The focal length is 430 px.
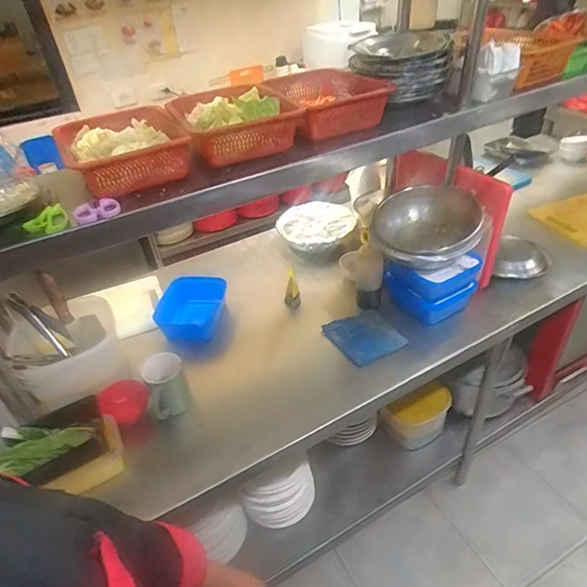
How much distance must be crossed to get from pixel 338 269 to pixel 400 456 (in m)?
0.688

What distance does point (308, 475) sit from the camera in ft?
3.938

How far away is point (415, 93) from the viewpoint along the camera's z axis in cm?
96.9

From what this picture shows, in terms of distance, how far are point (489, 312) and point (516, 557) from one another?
0.891 metres

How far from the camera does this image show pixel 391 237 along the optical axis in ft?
3.660

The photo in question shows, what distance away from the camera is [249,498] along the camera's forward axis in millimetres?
1159

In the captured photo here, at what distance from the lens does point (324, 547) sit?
1.299 meters

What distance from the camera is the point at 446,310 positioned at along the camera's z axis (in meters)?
1.088

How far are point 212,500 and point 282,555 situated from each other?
1.181 ft

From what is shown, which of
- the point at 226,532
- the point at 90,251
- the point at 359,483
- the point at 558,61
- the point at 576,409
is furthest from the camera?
the point at 576,409

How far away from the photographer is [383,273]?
1.125 m

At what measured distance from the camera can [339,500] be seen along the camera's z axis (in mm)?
1352

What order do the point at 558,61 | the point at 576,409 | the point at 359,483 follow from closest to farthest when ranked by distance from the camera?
the point at 558,61 → the point at 359,483 → the point at 576,409

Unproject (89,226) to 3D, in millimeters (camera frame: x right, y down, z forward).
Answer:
(-335, -109, 696)

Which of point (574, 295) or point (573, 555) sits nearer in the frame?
point (574, 295)

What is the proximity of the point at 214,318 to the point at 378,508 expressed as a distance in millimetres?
811

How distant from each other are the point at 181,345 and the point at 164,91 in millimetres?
1539

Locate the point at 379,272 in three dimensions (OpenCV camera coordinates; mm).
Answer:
(222, -53, 1126)

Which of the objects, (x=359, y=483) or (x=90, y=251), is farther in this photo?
(x=359, y=483)

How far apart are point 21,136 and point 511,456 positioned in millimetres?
2612

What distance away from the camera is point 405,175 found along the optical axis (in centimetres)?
130.1

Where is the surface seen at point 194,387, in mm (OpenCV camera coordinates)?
(-228, 215, 969)

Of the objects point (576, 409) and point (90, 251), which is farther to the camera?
point (576, 409)
